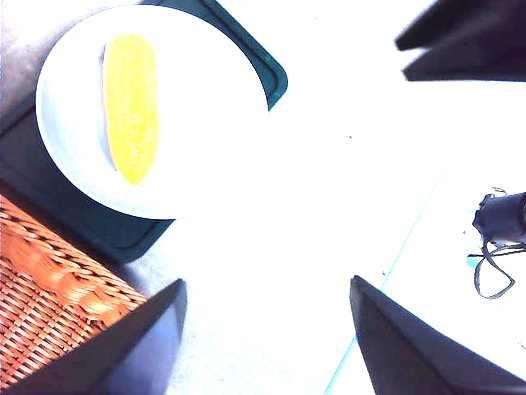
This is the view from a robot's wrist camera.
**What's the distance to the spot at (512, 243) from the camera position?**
~0.456 metres.

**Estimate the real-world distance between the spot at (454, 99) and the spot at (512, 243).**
~0.203 metres.

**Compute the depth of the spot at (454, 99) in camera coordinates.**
~0.513 metres.

